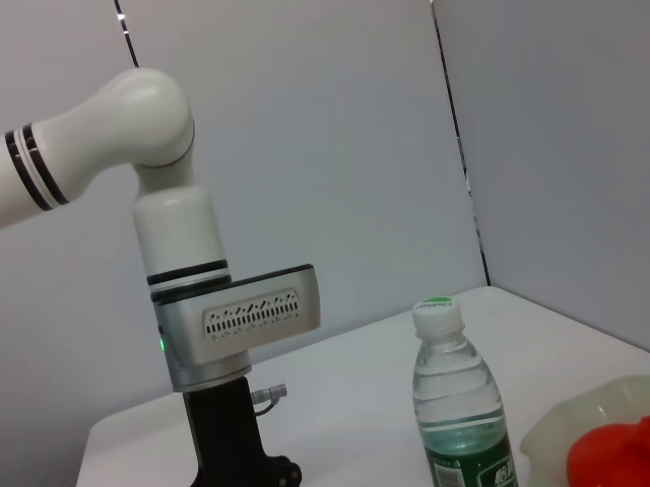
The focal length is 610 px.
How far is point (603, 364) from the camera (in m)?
0.635
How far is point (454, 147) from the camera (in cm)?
87.6
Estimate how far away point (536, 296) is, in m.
0.817
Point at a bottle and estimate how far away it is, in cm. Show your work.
Pixel: (457, 406)
Edges: (414, 403), (496, 388)
Span in the image = sqrt((496 - 414)**2 + (403 - 388)**2) = 83 px
Physical span ~ 5.7 cm
Depth = focal length * physical span / span in the image = 610 * 5.7 / 83 = 41.9 cm
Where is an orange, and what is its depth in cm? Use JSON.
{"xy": [614, 458], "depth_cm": 40.7}
